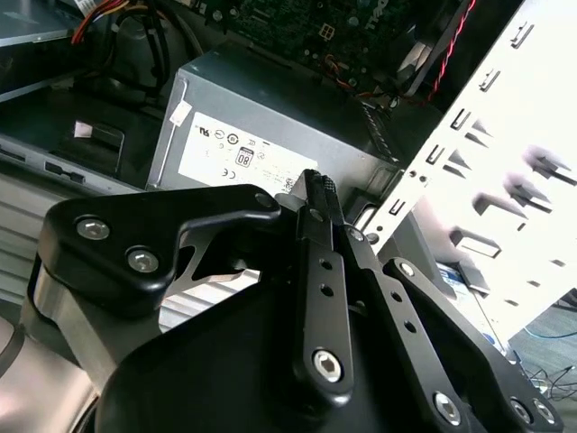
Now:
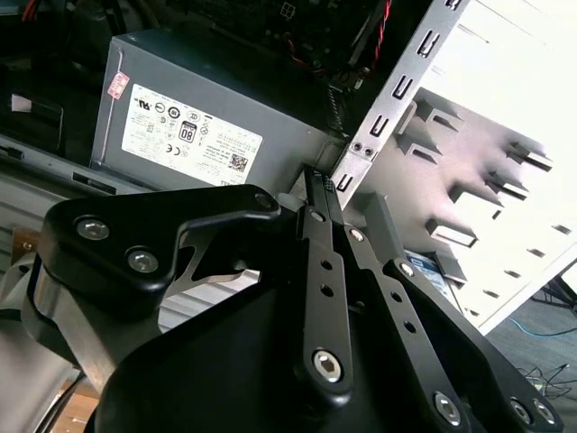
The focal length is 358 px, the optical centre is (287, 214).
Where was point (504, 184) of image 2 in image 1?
[530, 197]
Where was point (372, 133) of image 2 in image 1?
[428, 161]
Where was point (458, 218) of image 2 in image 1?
[483, 230]
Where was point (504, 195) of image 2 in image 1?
[530, 208]
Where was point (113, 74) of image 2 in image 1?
[176, 103]
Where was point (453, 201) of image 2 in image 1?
[480, 214]
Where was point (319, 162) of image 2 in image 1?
[370, 186]
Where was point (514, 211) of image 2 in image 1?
[538, 223]
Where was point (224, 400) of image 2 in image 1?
on the gripper
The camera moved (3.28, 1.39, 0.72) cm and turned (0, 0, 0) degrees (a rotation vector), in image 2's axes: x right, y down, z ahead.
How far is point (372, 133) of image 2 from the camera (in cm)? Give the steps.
In image 1: (428, 161)
Lens distortion: small
Without the rotation = (428, 161) rotated by (0, 0, 0) degrees = (428, 161)
Parallax in x = 428 - 372 = 56 px
Pixels from centre = 428 - 287 = 141 px
Depth = (focal length * move right - pixels from centre * move ahead) / parallax = (358 * 3.28 - 141 * 0.72) / 56 = (1174.24 - 101.52) / 56 = 1072.72 / 56 = 19.2 cm
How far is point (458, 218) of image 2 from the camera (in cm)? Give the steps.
In image 1: (483, 230)
Lens distortion: small
Without the rotation = (483, 230) rotated by (0, 0, 0) degrees = (483, 230)
Parallax in x = 483 - 458 = 25 px
Pixels from centre = 483 - 287 = 196 px
Depth = (focal length * move right - pixels from centre * move ahead) / parallax = (358 * 3.28 - 196 * 0.72) / 25 = (1174.24 - 141.12) / 25 = 1033.12 / 25 = 41.3 cm
